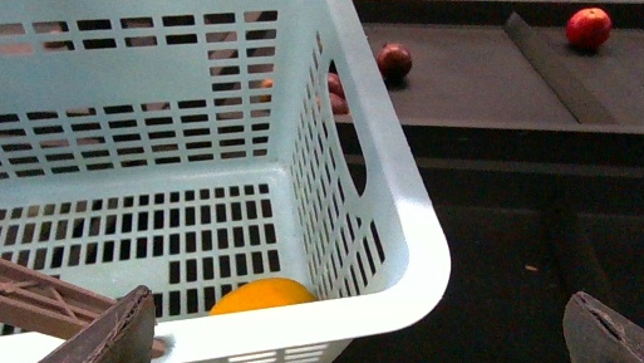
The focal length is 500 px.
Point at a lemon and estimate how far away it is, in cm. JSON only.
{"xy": [265, 293], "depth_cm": 34.7}
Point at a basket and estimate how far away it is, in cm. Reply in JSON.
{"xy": [126, 130], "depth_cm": 43.5}
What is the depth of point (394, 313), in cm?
18.4
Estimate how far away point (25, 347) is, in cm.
16.3
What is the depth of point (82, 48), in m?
0.377
